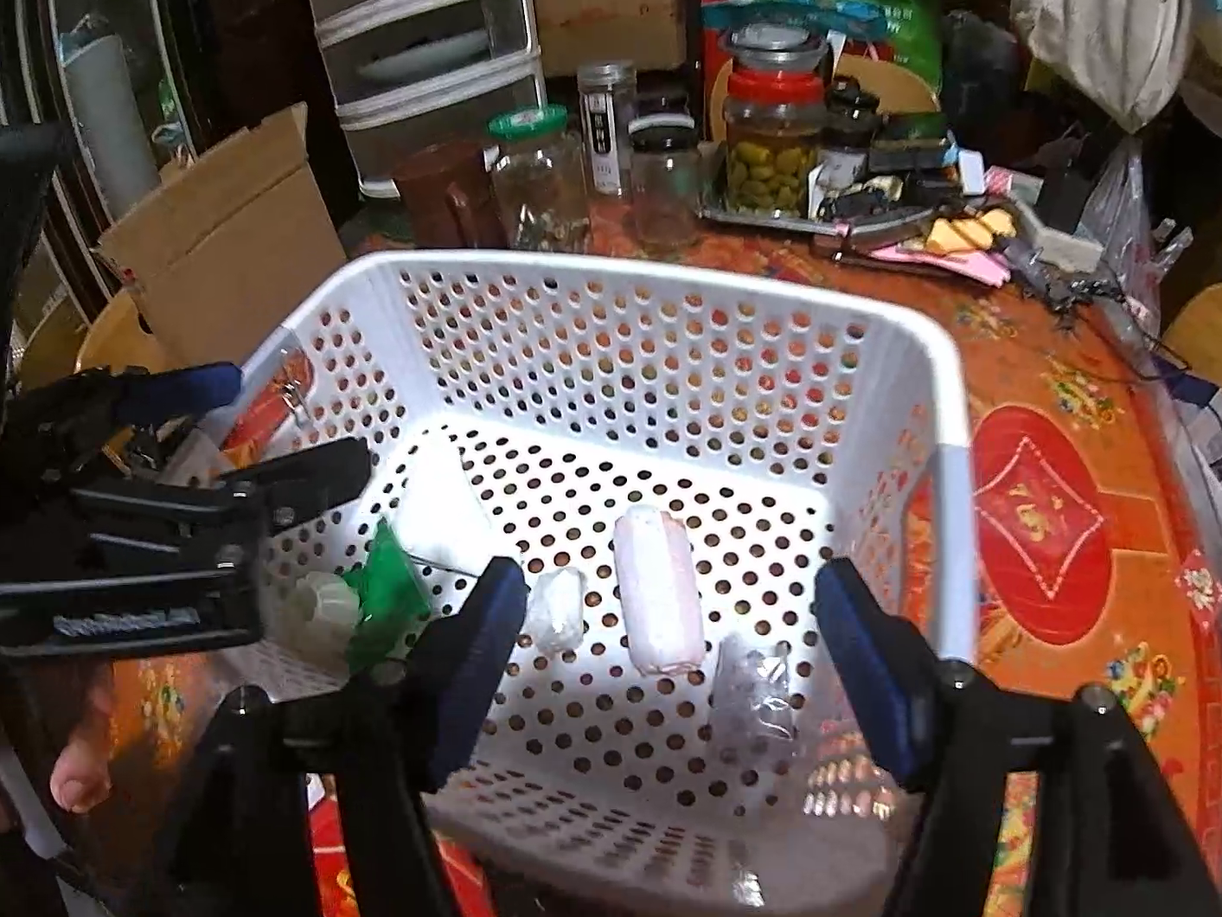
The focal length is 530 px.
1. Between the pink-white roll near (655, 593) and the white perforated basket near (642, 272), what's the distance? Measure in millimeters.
They're about 138 millimeters apart.
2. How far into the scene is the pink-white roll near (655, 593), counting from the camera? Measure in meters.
It's about 0.220 meters away.
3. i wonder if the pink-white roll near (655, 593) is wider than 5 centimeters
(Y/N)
N
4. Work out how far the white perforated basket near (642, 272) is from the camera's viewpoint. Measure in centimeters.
22.3 centimeters from the camera.
